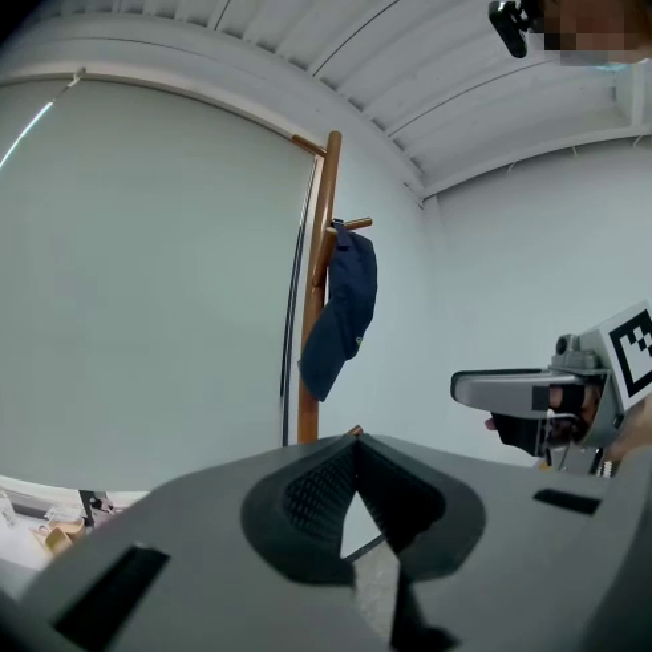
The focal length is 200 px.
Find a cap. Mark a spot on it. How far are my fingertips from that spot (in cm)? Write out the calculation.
Where the fingertips would meet: at (366, 432), depth ≈ 11.0 cm
Cap: at (341, 312), depth ≈ 25.4 cm
Forward = object depth - fingertip depth = 25.4 - 11.0 = 14.4 cm
Right of the fingertips ≈ -2.2 cm
Down from the fingertips ≈ -8.9 cm
Total distance = √(forward² + right² + down²) = √(14.4² + (-2.2)² + (-8.9)²) = 17.1 cm
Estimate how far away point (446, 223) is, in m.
1.299
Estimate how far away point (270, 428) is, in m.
0.819
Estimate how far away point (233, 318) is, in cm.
72.5
